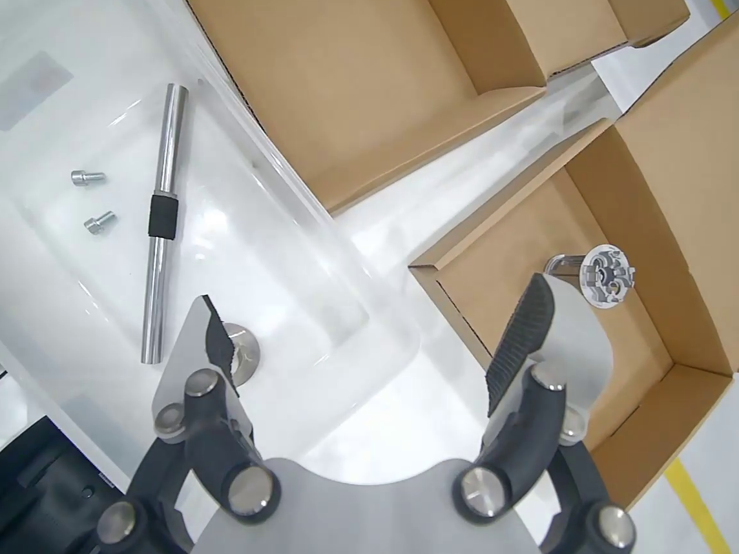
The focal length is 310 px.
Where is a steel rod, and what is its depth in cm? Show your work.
Position in the image: (159, 228)
Edges: (149, 363), (175, 84)
Span in pixels = √((175 − 149)² + (363 − 84)²) = 280 px
Real span ≈ 23.0 cm
Distance = focal length × real span / span in pixels = 310 × 23.0 / 280 = 25.5 cm
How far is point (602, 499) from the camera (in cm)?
6.6
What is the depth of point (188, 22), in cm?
25.6
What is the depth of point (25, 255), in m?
0.236
